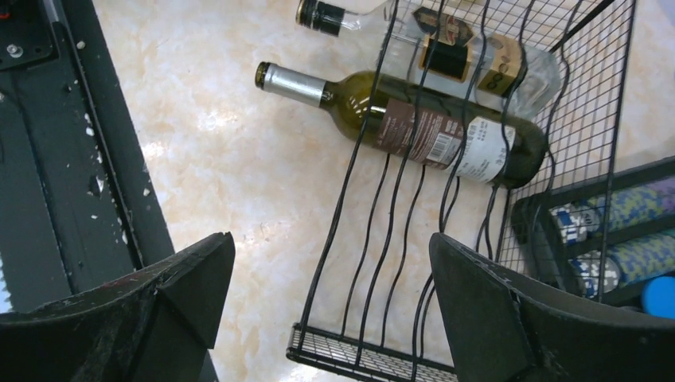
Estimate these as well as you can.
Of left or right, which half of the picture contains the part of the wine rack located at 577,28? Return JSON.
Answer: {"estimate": "right"}
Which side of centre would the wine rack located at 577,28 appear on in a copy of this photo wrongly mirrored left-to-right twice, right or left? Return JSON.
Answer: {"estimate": "right"}
